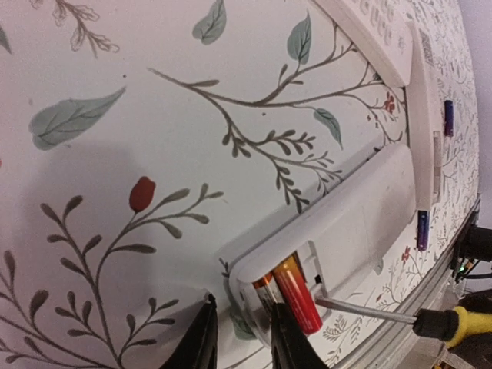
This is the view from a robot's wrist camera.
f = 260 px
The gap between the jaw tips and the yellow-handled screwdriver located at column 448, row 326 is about 0.09 m.
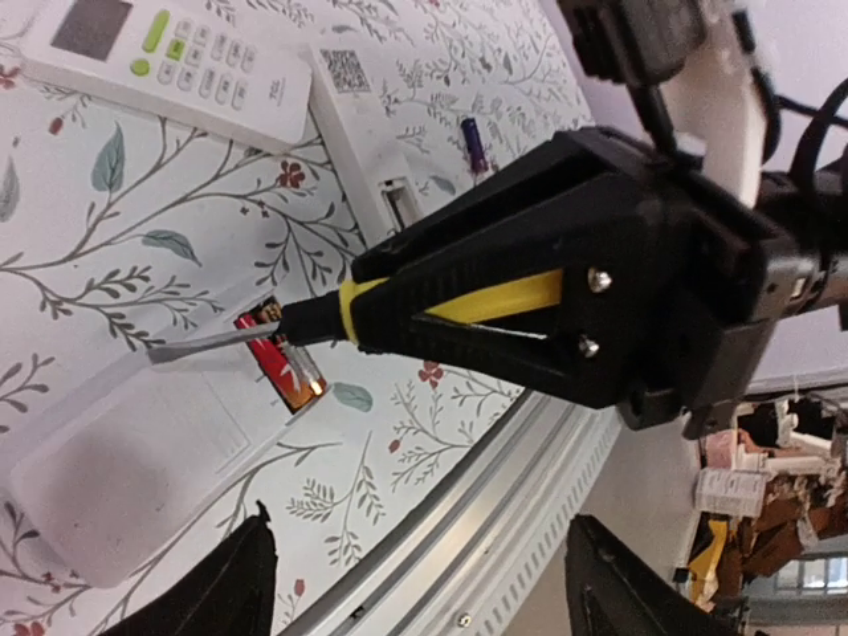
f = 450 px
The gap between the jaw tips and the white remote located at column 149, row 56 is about 0.20 m.
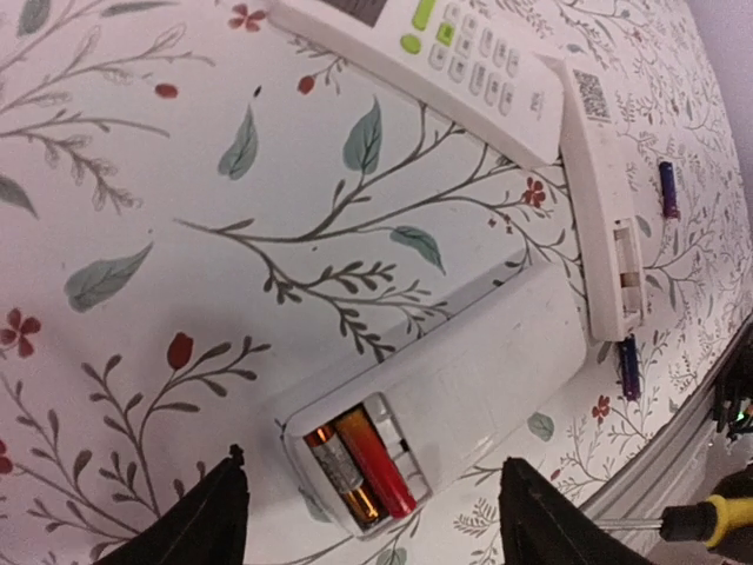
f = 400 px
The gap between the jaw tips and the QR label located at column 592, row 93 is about 0.20 m.
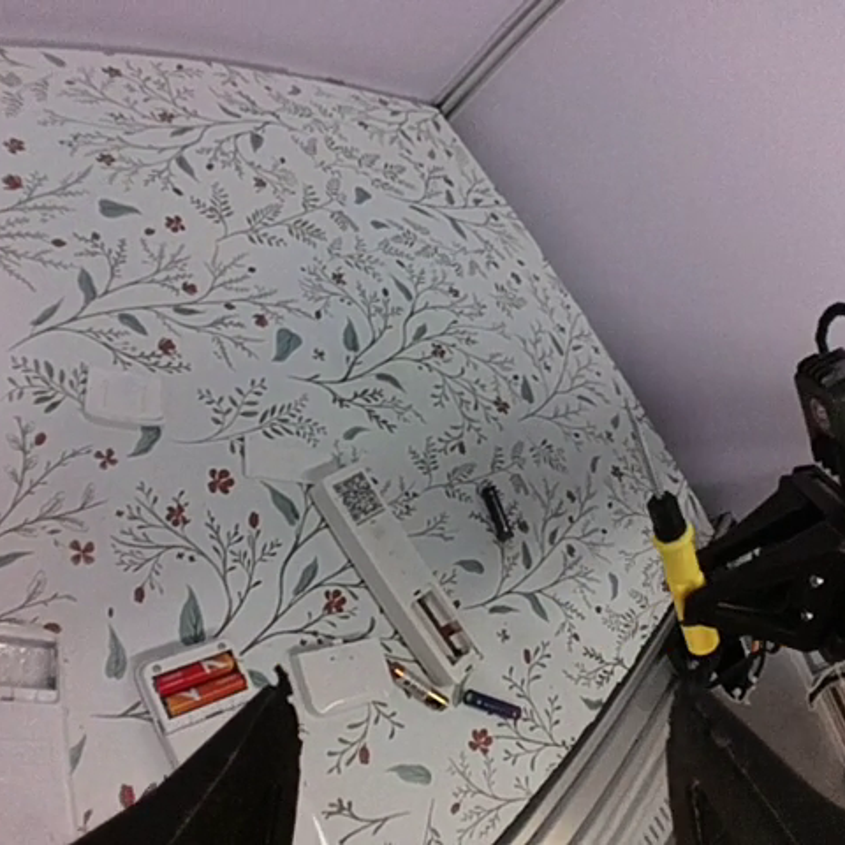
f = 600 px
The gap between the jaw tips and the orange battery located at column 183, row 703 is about 0.21 m.
